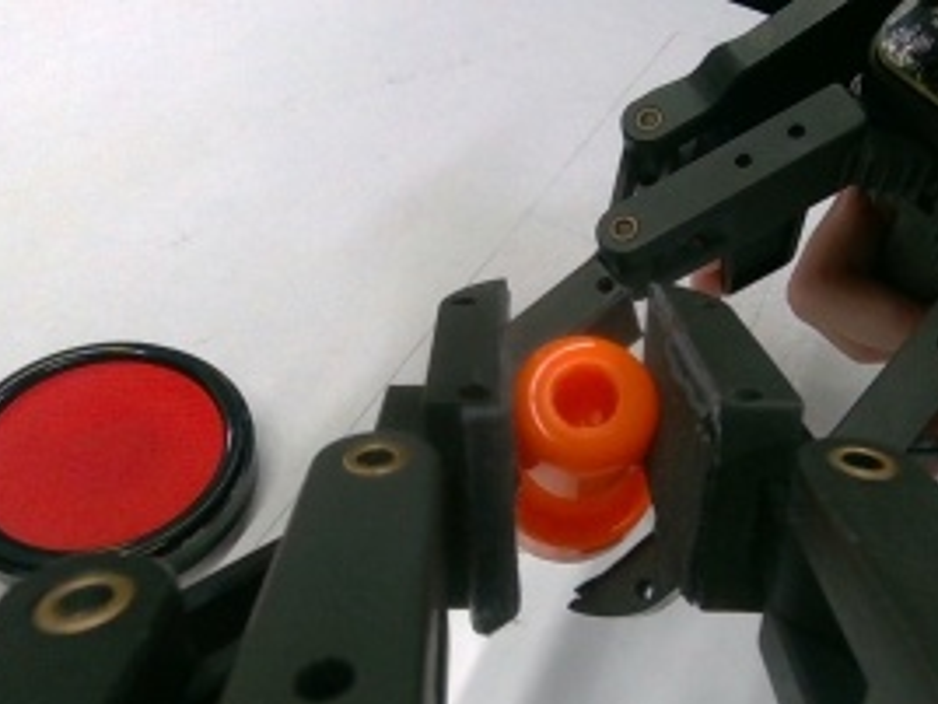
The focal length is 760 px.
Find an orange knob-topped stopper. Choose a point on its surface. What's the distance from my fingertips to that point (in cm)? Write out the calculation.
Where the fingertips would meet: pixel (558, 387), depth ≈ 10.8 cm
Orange knob-topped stopper: pixel (582, 387), depth ≈ 10.4 cm
Ahead = object depth − fingertip depth = 10.4 − 10.8 = -0.4 cm
Right of the fingertips ≈ 0.3 cm
Down from the fingertips ≈ 0.0 cm
Total distance = √(ahead² + right² + down²) = √((-0.4)² + 0.3² + 0.0²) = 0.5 cm
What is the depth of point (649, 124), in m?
0.15
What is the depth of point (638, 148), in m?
0.15
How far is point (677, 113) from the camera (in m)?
0.15
